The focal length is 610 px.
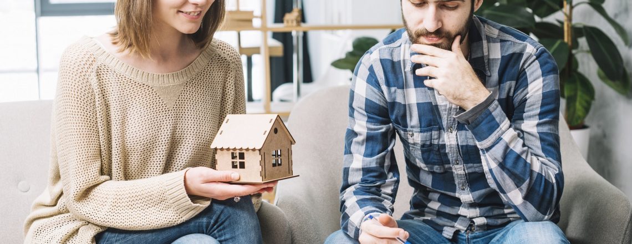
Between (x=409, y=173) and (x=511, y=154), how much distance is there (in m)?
0.35

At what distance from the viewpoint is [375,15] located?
4.34m

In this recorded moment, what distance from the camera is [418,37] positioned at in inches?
54.7

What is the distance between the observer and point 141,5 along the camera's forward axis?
1.33 metres

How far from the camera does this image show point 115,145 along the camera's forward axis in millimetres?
1341

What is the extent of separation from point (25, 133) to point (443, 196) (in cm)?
111

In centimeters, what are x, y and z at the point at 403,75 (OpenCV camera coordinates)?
(21, -11, 148)

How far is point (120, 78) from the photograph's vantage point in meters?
1.35

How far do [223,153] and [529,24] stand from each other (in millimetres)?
1685

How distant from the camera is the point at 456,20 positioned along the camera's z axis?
54.3 inches

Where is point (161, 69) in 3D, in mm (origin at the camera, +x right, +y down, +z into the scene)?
(-356, -120, 1408)

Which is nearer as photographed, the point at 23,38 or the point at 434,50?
the point at 434,50

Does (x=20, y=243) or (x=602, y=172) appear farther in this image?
(x=602, y=172)

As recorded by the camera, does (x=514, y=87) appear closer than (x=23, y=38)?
Yes

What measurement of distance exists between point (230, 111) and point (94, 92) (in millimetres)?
320

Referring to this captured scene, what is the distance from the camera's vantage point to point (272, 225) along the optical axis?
1.48m

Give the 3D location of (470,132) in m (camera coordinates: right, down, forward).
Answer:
(0.36, 0.02, 1.41)

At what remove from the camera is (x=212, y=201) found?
1360 millimetres

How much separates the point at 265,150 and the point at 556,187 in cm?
63

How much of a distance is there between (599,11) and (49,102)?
2.03m

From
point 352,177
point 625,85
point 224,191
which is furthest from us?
point 625,85

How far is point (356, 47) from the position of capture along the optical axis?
287 cm

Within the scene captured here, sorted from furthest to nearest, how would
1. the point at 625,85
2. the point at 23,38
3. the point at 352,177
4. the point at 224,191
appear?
the point at 23,38
the point at 625,85
the point at 352,177
the point at 224,191
